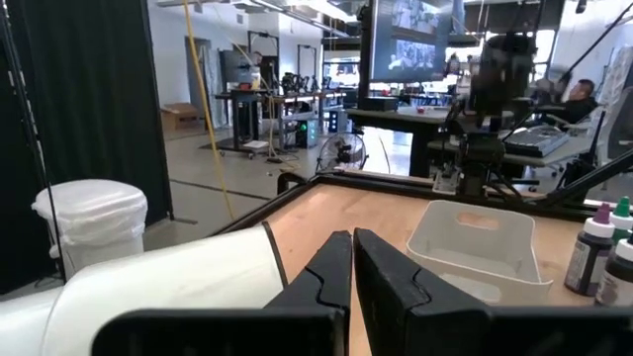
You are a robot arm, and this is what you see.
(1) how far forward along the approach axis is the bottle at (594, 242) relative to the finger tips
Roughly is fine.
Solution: 24 cm
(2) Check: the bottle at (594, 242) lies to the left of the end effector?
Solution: no
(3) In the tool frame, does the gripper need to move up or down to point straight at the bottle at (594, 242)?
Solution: down
